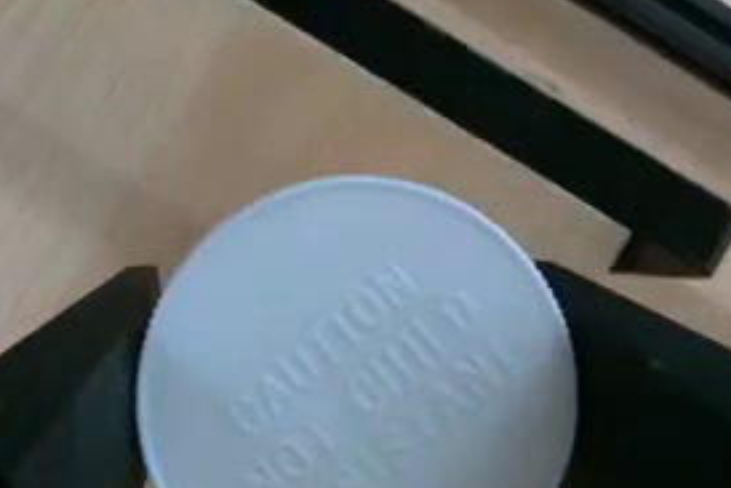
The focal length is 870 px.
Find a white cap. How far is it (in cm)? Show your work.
Location: (356, 377)
Edges: (137, 398), (574, 398)
Span in the image = 574 - 137 = 437 px
Actual span ≈ 4.3 cm
Distance from the camera = focal length · actual span / span in the image = 870 · 4.3 / 437 = 8.6 cm
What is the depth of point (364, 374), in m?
0.085
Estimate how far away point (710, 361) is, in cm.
7.7
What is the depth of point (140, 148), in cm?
16.0
